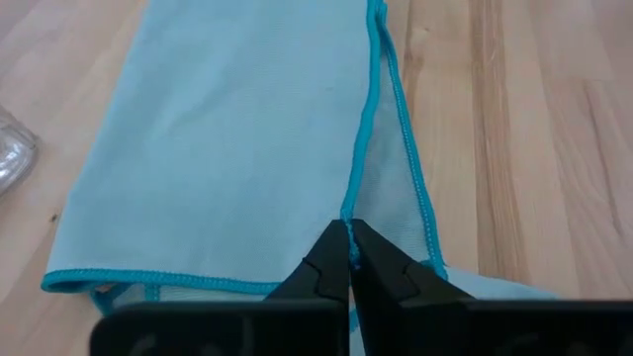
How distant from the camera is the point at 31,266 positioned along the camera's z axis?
0.564 ft

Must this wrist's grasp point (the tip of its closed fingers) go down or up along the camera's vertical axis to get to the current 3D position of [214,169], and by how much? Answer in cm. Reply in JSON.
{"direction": "up", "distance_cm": 2.6}

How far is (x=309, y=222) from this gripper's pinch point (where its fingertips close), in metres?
0.07

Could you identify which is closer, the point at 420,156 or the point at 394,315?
the point at 394,315

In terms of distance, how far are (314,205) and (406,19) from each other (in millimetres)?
178

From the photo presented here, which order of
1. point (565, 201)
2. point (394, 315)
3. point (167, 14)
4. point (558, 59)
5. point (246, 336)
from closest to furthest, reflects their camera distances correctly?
point (246, 336) < point (394, 315) < point (565, 201) < point (558, 59) < point (167, 14)

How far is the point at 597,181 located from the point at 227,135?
0.22 m

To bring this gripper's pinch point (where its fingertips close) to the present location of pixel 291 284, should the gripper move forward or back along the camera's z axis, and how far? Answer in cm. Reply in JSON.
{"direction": "back", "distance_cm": 4.6}

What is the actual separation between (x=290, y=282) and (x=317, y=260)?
0.037ft

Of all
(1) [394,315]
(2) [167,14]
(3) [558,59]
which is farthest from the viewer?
(2) [167,14]

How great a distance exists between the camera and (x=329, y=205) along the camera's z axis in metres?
0.18

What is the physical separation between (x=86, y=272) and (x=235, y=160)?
9.4 centimetres

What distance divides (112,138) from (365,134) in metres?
0.16

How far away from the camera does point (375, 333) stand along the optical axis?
7.3 cm

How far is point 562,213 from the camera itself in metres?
0.17

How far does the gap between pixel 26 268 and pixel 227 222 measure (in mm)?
111

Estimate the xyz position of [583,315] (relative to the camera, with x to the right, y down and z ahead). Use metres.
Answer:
(0.029, 0.015, 0.035)

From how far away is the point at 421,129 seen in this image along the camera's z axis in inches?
8.01

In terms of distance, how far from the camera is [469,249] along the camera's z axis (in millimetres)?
165

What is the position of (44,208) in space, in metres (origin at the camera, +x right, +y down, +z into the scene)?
(-0.164, 0.016, 0.189)

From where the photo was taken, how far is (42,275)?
0.17 metres

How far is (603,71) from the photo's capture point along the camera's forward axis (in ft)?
0.72

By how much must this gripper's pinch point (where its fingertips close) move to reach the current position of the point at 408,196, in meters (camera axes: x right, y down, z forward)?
(0.040, -0.010, 0.070)

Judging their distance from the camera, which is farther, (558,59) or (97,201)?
(558,59)

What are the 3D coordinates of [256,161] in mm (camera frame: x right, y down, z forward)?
(-38, -12, 195)

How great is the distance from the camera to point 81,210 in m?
0.18
